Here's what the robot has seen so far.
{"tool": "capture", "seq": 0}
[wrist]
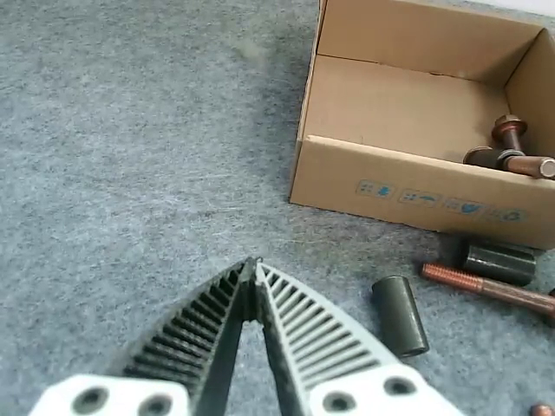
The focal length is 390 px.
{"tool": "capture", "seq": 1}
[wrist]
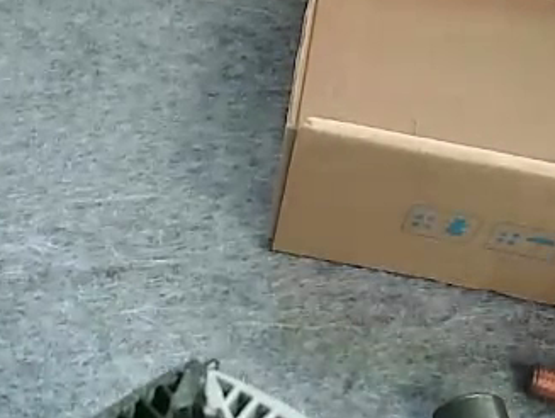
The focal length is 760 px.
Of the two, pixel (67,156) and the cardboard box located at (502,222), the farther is pixel (67,156).
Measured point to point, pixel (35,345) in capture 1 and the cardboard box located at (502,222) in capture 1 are 0.124m apart.
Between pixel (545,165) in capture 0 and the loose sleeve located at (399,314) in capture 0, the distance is 0.093m.
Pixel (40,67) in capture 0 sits 0.275m from the camera.
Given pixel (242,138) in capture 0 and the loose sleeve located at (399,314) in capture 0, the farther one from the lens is pixel (242,138) in capture 0.
